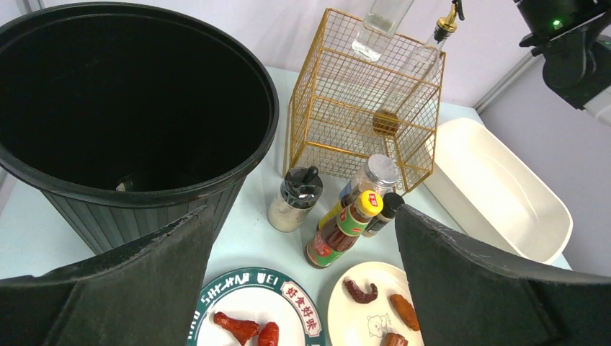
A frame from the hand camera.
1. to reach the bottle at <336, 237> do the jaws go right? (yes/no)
yes
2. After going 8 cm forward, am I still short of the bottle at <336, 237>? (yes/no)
yes
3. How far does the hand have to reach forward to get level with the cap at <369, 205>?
14 cm
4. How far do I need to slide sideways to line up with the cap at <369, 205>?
right 8 cm
